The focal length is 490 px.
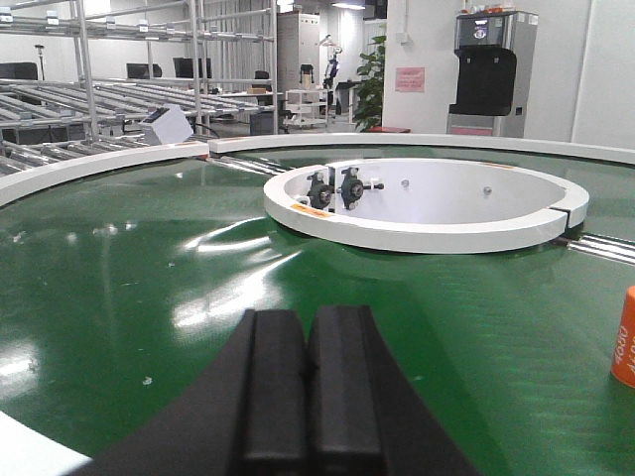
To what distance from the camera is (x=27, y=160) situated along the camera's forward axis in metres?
1.56

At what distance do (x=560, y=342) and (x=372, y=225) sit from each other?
11.45 inches

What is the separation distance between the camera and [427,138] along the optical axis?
170.8 cm

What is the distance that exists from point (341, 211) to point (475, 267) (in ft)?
1.79

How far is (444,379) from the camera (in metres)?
0.42

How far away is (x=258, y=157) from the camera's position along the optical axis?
4.812 feet

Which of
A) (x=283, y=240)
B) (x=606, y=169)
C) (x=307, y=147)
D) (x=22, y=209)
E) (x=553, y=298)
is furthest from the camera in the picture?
(x=307, y=147)

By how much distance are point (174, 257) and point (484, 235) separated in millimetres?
430

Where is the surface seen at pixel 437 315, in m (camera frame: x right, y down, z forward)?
(0.136, 0.106, 0.525)

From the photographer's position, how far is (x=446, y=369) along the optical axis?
433 millimetres

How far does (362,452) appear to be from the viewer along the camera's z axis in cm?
7.5

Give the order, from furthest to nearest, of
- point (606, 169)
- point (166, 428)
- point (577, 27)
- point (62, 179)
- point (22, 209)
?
1. point (577, 27)
2. point (606, 169)
3. point (62, 179)
4. point (22, 209)
5. point (166, 428)

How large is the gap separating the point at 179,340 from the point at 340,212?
741 millimetres

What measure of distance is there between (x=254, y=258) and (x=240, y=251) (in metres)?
0.04

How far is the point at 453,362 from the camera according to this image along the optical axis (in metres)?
0.44

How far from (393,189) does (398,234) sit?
554mm

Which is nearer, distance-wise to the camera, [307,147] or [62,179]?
[62,179]

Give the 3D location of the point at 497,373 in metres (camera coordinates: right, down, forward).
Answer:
(0.162, 0.136, 0.428)

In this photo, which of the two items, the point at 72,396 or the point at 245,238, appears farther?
the point at 245,238

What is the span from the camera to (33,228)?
789 millimetres

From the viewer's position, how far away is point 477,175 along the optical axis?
1165 millimetres

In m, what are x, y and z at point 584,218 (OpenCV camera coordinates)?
(0.484, 0.005, 0.875)

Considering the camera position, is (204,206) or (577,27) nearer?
(204,206)
